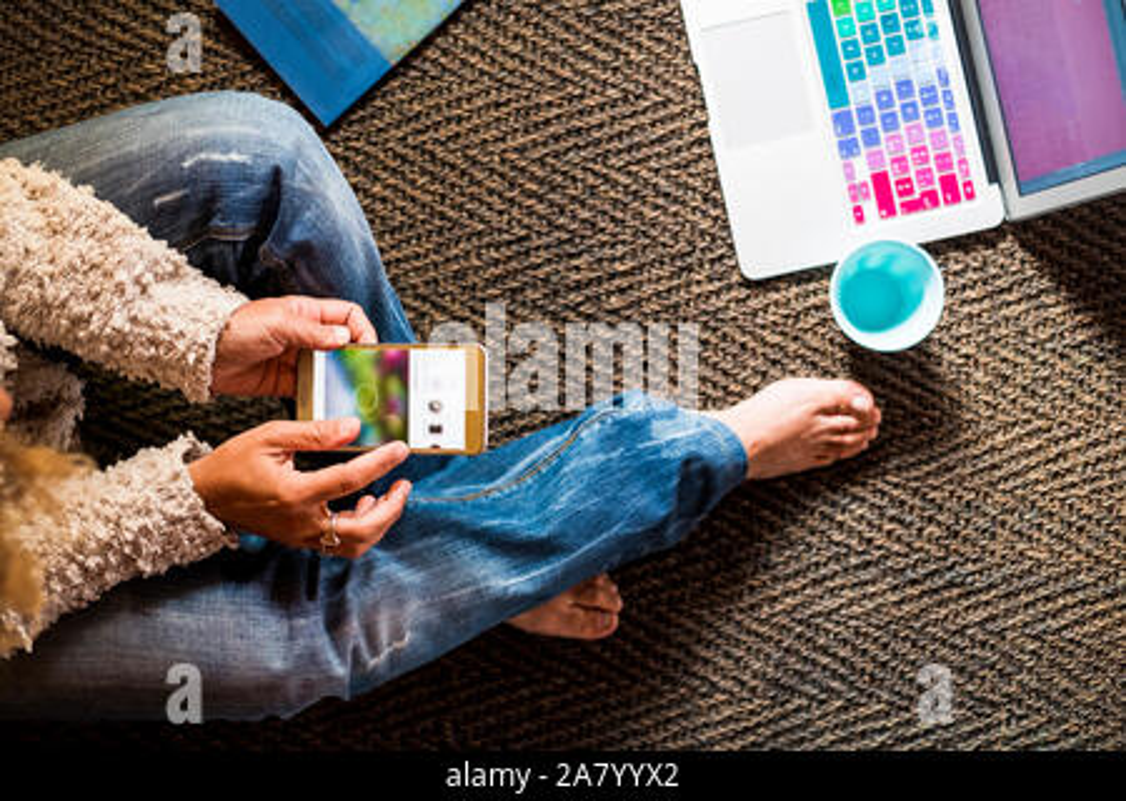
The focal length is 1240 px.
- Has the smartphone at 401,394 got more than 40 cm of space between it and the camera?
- Yes
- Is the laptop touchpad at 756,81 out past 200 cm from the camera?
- No
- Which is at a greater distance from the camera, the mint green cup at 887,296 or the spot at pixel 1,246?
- The mint green cup at 887,296
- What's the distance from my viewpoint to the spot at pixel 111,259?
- 83 cm
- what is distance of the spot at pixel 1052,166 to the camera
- 97 cm
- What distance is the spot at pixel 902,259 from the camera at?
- 99 cm
